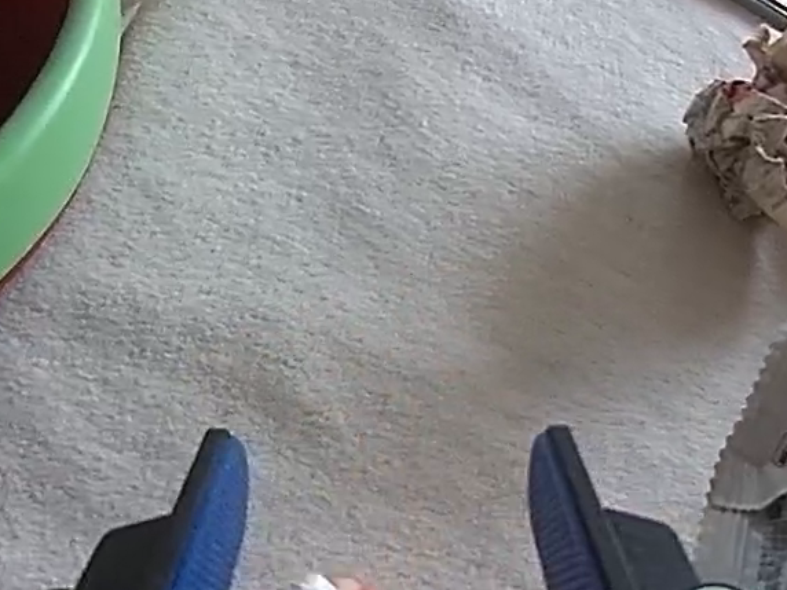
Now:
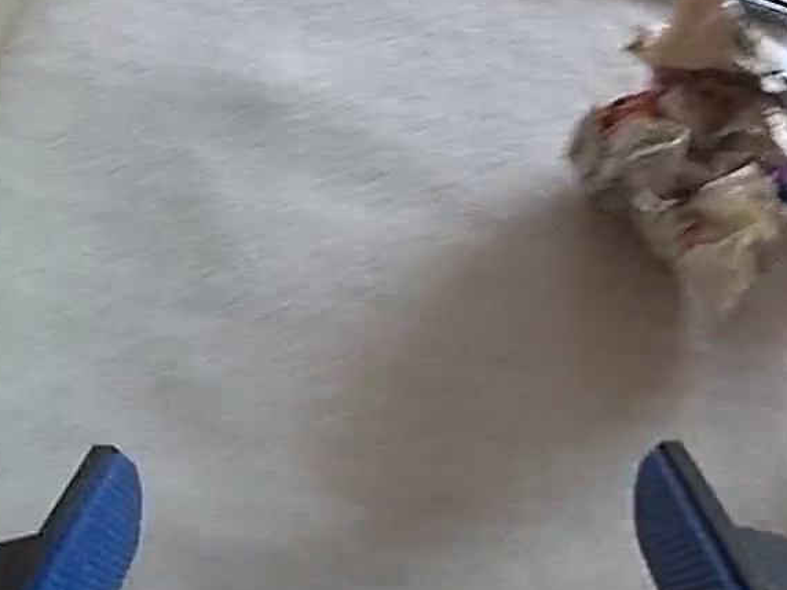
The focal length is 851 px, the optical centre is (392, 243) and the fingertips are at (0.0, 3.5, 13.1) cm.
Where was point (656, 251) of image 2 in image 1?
[751, 204]
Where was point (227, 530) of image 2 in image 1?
[385, 347]
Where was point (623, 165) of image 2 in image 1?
[745, 125]
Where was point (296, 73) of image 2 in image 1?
out of view
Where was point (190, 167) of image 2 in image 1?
[381, 46]
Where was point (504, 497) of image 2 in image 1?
[606, 375]
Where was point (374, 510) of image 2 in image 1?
[507, 359]
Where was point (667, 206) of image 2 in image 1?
[778, 162]
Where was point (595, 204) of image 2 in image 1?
[703, 160]
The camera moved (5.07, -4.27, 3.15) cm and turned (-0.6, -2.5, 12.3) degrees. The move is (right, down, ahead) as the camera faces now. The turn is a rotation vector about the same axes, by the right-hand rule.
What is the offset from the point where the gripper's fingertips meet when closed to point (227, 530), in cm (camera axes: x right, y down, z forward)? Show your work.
In image 1: (385, 347)
Lens distortion: significant, but it mostly cancels in the depth
Without the rotation = (385, 347) rotated by (0.6, 2.5, -12.3) degrees = (443, 333)
Shift in x = 443 − 227 = 216 px
Pixels from centre = 443 − 392 = 51 px
Depth = (focal length × move right − pixels from centre × move ahead) / shift = (851 × 5.07 − 51 × 3.15) / 216 = (4314.57 − 160.65) / 216 = 4153.92 / 216 = 19.2 cm
Right of the camera ≈ -3.9 cm
Down from the camera ≈ 6.8 cm
Offset = (right, down, depth) − fingertips = (-3.9, 6.8, 19.2) − (0.0, 3.5, 13.1) = (-3.9, 3.3, 6.1) cm
Between the fingers? no
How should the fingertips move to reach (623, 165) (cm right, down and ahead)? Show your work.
In image 1: (745, 125)
Lens distortion: too large to triangulate
Depth by eye ≈ 21.0 cm
Right of the camera ≈ 5.9 cm
Down from the camera ≈ -2.0 cm
Offset = (right, down, depth) − fingertips = (5.9, -2.0, 21.0) − (0.0, 3.5, 13.1) = (5.9, -5.5, 7.9) cm
Between the fingers? no
